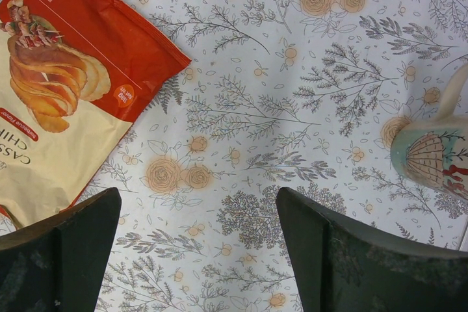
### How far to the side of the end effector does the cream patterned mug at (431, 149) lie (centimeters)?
22.1cm right, more or less.

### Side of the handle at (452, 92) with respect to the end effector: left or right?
Right!

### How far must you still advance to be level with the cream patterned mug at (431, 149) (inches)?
3.8in.

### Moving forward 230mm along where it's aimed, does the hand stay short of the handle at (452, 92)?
no

